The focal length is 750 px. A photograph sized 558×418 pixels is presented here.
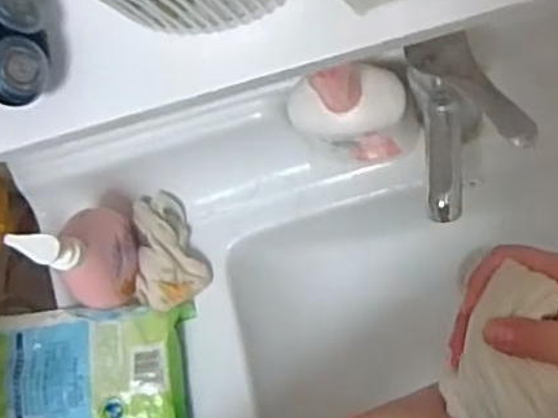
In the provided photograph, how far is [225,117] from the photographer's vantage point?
2.332 ft

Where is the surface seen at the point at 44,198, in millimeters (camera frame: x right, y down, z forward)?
(-217, -8, 740)

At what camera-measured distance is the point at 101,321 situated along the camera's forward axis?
2.330 feet

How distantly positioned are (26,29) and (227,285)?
0.410 meters

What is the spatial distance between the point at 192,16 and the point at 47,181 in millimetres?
430

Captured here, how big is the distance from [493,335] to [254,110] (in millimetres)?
366

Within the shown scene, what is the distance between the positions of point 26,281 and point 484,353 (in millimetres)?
601

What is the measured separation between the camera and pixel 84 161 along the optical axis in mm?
731

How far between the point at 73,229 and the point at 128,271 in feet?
0.244

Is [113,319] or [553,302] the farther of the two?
[113,319]

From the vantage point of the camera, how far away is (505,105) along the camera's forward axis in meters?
0.502

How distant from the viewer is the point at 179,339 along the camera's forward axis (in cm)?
72.5

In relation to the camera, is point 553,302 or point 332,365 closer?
point 553,302

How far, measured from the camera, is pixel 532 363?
1.371ft

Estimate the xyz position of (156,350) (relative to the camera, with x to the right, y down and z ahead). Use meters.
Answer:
(-0.111, 0.130, 0.701)

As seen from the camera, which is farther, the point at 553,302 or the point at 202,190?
the point at 202,190

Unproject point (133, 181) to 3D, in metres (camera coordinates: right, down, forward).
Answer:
(-0.136, -0.025, 0.743)

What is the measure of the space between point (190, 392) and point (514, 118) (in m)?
0.409

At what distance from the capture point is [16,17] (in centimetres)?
36.5

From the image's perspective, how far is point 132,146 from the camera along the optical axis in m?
0.726

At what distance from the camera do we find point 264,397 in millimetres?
720
